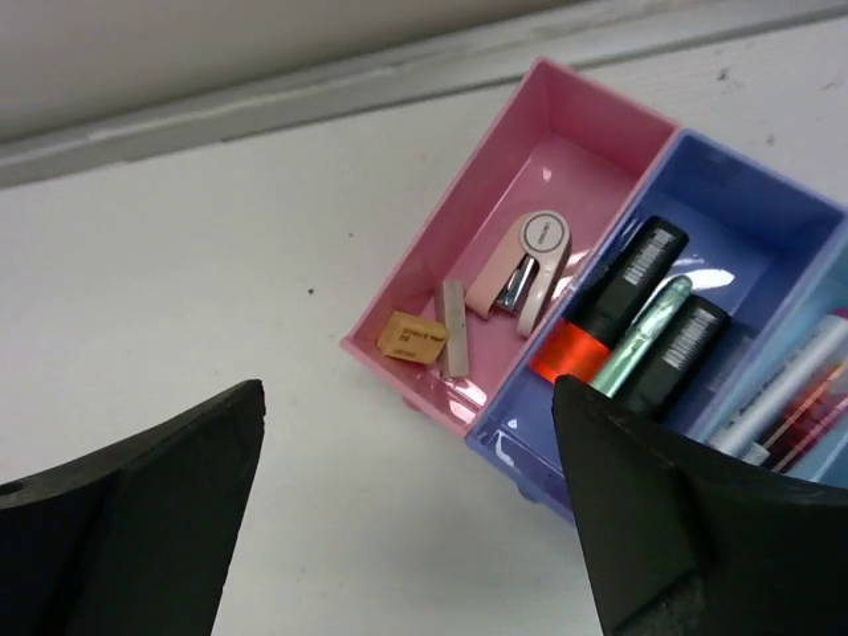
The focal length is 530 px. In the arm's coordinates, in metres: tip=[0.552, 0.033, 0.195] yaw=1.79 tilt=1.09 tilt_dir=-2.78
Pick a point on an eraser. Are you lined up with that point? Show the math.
Eraser: pixel (412, 334)
Where the gripper would land if it went straight down: (489, 406)
Error right in the image ≈ -0.033 m
Error up in the image ≈ 0.036 m
Image right, in the arm's axes = (cos(yaw), sin(yaw)) = (cos(1.79), sin(1.79)) = (-0.217, 0.976)
Image up, in the arm's axes = (-sin(yaw), cos(yaw)) = (-0.976, -0.217)
Move = error right * image right + error up * image up = -0.033 * (-0.217, 0.976) + 0.036 * (-0.976, -0.217) = (-0.028, -0.040) m
Target = tip + move = (0.552, 0.033) + (-0.028, -0.040) = (0.524, -0.007) m
Distance to move = sqrt((-0.028)^2 + (-0.040)^2) = 0.049 m
Lined up (within 0.02 m)? 0.049 >= 0.02, so no
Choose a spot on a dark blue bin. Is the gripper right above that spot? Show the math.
Dark blue bin: pixel (742, 198)
Where the gripper would land if it went straight down: (489, 406)
Error right in the image ≈ 0.127 m
Error up in the image ≈ 0.090 m
Image right, in the arm's axes = (cos(yaw), sin(yaw)) = (cos(1.79), sin(1.79)) = (-0.217, 0.976)
Image up, in the arm's axes = (-sin(yaw), cos(yaw)) = (-0.976, -0.217)
Move = error right * image right + error up * image up = 0.127 * (-0.217, 0.976) + 0.090 * (-0.976, -0.217) = (-0.115, 0.104) m
Target = tip + move = (0.552, 0.033) + (-0.115, 0.104) = (0.437, 0.137) m
Distance to move = sqrt((-0.115)^2 + 0.104^2) = 0.155 m
Lined up (within 0.02 m)? 0.155 >= 0.02, so no
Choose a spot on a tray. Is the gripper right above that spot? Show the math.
Tray: pixel (398, 272)
Where the gripper would land if it went straight down: (489, 406)
Error right in the image ≈ -0.031 m
Error up in the image ≈ 0.061 m
Image right, in the arm's axes = (cos(yaw), sin(yaw)) = (cos(1.79), sin(1.79)) = (-0.217, 0.976)
Image up, in the arm's axes = (-sin(yaw), cos(yaw)) = (-0.976, -0.217)
Move = error right * image right + error up * image up = -0.031 * (-0.217, 0.976) + 0.061 * (-0.976, -0.217) = (-0.053, -0.043) m
Target = tip + move = (0.552, 0.033) + (-0.053, -0.043) = (0.499, -0.010) m
Distance to move = sqrt((-0.053)^2 + (-0.043)^2) = 0.068 m
Lined up (within 0.02 m)? 0.068 >= 0.02, so no
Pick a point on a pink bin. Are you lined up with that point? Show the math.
Pink bin: pixel (570, 146)
Where the gripper would land if it went straight down: (489, 406)
Error right in the image ≈ 0.053 m
Error up in the image ≈ 0.146 m
Image right, in the arm's axes = (cos(yaw), sin(yaw)) = (cos(1.79), sin(1.79)) = (-0.217, 0.976)
Image up, in the arm's axes = (-sin(yaw), cos(yaw)) = (-0.976, -0.217)
Move = error right * image right + error up * image up = 0.053 * (-0.217, 0.976) + 0.146 * (-0.976, -0.217) = (-0.154, 0.020) m
Target = tip + move = (0.552, 0.033) + (-0.154, 0.020) = (0.398, 0.053) m
Distance to move = sqrt((-0.154)^2 + 0.020^2) = 0.155 m
Lined up (within 0.02 m)? 0.155 >= 0.02, so no
